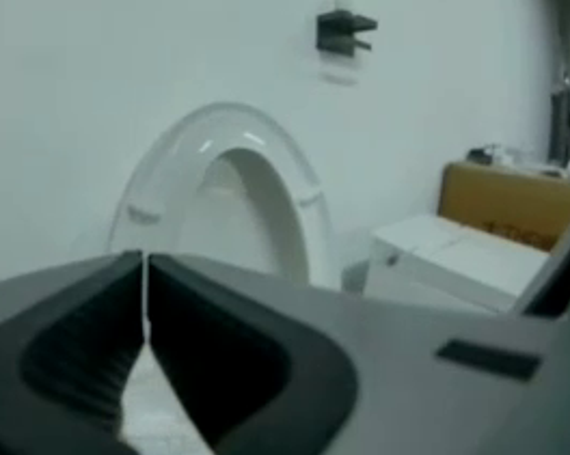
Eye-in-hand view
**Question:** camera to the spot at [262, 87] distance pls
A: 81.7 cm B: 127.6 cm C: 52.3 cm D: 33.5 cm
**Answer:** A

**Question:** Determine whether the spot at [150, 95] or the spot at [160, 171] is closer to the camera.
A: the spot at [150, 95] B: the spot at [160, 171]
**Answer:** B

**Question:** For the log: distance between the spot at [262, 87] and the spot at [91, 93]?
A: 21.5 cm B: 195.4 cm C: 44.9 cm D: 93.7 cm
**Answer:** C

**Question:** What depth does the camera see the spot at [193, 95] at?
A: 16.3 cm B: 26.4 cm C: 69.4 cm D: 42.8 cm
**Answer:** C

**Question:** Camera-to-spot at [210, 59] range?
A: 141.3 cm B: 69.1 cm
**Answer:** B

